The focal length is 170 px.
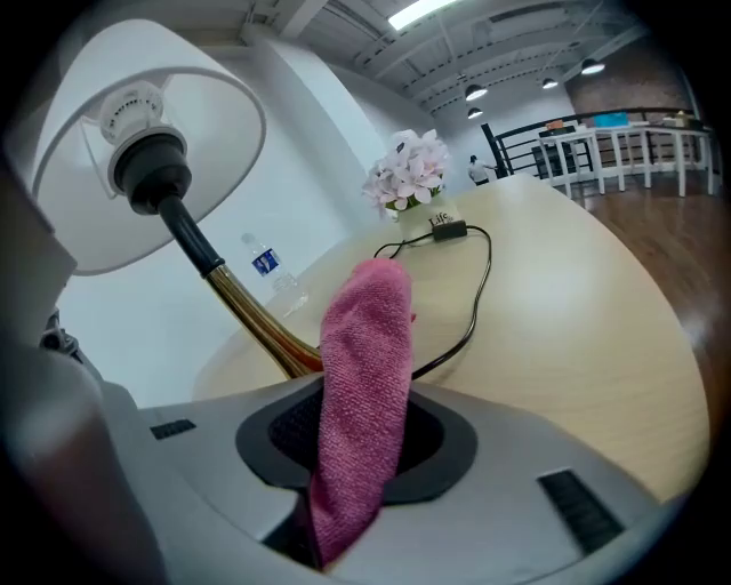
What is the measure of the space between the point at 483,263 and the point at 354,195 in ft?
3.77

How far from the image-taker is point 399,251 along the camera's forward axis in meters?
0.38

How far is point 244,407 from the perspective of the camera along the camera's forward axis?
0.05 metres

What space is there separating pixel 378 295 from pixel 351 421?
6.5cm

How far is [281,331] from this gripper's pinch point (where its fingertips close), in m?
0.05

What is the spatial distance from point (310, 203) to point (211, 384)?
1014 millimetres

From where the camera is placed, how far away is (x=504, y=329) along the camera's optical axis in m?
0.11

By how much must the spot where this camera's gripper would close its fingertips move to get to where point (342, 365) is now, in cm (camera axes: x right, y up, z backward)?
(-0.3, 1.6, 2.7)

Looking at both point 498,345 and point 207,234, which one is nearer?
point 498,345

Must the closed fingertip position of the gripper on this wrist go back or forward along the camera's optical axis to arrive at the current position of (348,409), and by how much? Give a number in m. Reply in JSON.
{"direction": "back", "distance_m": 0.040}

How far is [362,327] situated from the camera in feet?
0.30

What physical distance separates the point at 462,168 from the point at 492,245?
481.3 centimetres

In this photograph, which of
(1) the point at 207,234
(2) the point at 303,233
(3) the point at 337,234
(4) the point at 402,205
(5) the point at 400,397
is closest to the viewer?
(5) the point at 400,397

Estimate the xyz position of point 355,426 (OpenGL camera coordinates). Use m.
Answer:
(-0.003, -0.059, -0.063)

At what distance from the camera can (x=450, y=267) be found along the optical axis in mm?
224

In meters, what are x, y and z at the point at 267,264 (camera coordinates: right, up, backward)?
(-0.221, 0.059, -0.374)

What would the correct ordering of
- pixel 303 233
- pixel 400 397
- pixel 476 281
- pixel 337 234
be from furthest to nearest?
pixel 337 234
pixel 303 233
pixel 476 281
pixel 400 397

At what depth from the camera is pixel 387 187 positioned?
26.7 centimetres

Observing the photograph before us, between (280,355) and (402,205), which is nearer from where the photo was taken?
(280,355)

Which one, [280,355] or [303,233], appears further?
[303,233]

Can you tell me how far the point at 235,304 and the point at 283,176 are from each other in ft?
3.57

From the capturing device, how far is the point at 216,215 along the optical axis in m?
0.61

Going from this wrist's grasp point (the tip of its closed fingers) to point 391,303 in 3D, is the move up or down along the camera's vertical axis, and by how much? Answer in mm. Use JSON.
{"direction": "up", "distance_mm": 45}

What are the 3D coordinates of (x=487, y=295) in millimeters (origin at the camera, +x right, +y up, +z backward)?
(127, -6, -152)

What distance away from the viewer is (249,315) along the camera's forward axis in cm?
9.6

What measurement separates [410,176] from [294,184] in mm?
947

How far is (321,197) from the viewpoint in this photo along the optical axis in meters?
1.04
